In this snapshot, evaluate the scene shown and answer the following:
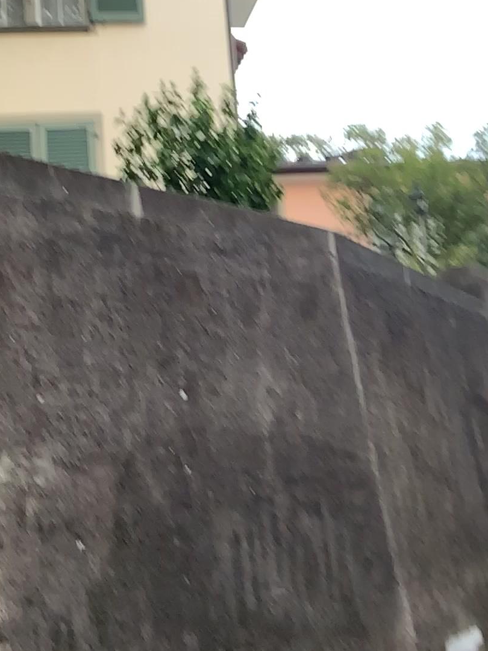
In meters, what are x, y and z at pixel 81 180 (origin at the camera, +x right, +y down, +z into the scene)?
(-0.62, -0.55, 3.63)

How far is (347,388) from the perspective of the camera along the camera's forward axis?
5.01 m

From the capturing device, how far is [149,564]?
3521 millimetres

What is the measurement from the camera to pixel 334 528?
464 cm

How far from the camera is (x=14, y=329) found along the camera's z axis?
3207 mm

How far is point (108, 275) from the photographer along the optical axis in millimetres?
3684

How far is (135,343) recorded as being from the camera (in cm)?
373

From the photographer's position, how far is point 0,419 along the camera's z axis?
3.07m

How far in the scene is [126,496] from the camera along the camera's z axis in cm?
349

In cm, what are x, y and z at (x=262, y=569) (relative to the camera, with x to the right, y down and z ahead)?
(7, 100, 410)

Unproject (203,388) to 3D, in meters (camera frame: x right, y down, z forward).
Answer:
(-0.17, 0.26, 4.03)

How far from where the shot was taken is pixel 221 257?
4.36 metres
